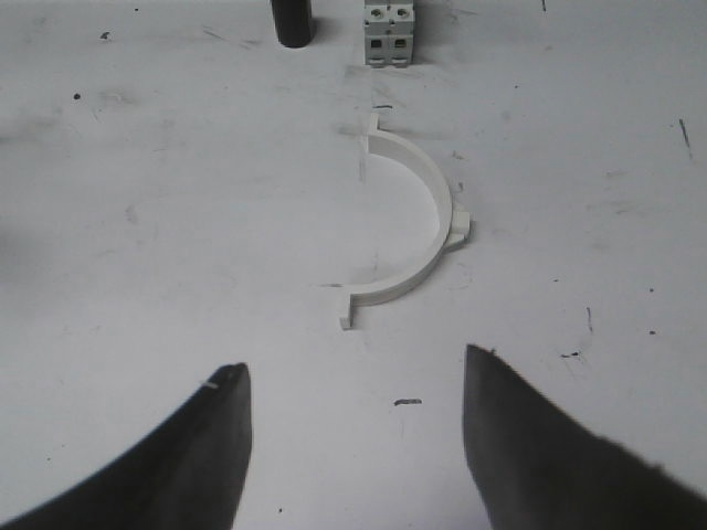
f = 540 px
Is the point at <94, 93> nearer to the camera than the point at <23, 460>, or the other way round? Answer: The point at <23, 460>
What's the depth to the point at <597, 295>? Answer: Roughly 33.3 centimeters
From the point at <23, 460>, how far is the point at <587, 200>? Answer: Roughly 37.4 centimeters
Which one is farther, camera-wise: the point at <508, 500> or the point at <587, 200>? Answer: The point at <587, 200>
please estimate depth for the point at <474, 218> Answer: Roughly 36.1 centimeters
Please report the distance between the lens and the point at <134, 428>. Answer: Roughly 30.9 centimeters
